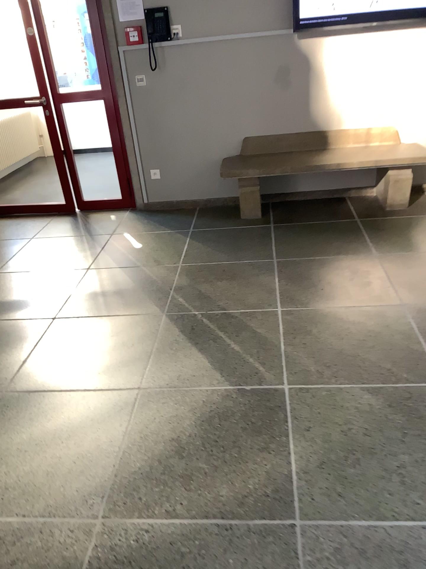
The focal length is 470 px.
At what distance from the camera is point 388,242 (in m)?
3.44

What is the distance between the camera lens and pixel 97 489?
1774 millimetres

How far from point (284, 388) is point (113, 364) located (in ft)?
2.92

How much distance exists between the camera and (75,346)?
2.62 metres

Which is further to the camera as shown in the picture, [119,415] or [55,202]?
[55,202]

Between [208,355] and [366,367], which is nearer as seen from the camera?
[366,367]

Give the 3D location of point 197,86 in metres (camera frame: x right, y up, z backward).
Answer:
(-0.14, 1.69, -4.10)

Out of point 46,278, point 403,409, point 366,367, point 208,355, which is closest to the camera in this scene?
point 403,409

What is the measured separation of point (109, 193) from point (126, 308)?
7.75 ft

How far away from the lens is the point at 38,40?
404cm

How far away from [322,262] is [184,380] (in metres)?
1.46

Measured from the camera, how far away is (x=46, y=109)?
14.1 feet

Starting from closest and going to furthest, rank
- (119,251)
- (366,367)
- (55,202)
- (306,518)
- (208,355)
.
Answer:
1. (306,518)
2. (366,367)
3. (208,355)
4. (119,251)
5. (55,202)

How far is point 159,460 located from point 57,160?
3.44 metres

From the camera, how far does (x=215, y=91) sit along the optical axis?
4102 mm

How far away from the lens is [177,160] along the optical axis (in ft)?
14.5

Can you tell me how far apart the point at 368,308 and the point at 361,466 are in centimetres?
113

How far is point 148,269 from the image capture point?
3.43m

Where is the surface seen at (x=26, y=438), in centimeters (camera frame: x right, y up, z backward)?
(-81, -67, -204)

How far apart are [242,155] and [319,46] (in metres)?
1.07

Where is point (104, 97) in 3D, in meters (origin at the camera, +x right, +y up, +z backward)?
(-0.98, 1.65, -4.23)

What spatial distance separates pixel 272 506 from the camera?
164 cm

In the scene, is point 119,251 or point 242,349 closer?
point 242,349
